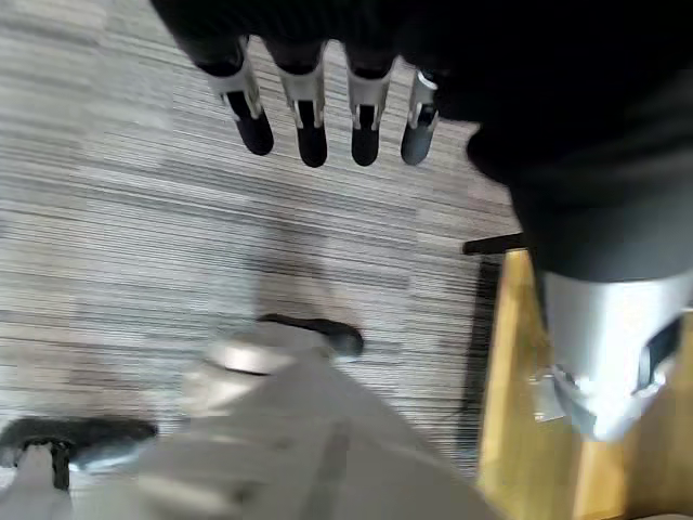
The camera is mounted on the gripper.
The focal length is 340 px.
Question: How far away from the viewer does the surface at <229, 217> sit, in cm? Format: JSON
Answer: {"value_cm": 56.0}

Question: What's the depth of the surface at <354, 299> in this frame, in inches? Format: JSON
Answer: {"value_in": 24.5}

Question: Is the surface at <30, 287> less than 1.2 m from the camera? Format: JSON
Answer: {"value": true}

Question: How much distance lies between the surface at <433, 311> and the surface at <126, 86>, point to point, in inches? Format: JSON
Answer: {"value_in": 25.1}

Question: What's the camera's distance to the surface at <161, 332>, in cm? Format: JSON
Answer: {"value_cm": 53.1}

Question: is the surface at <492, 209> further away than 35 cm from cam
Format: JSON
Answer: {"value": true}

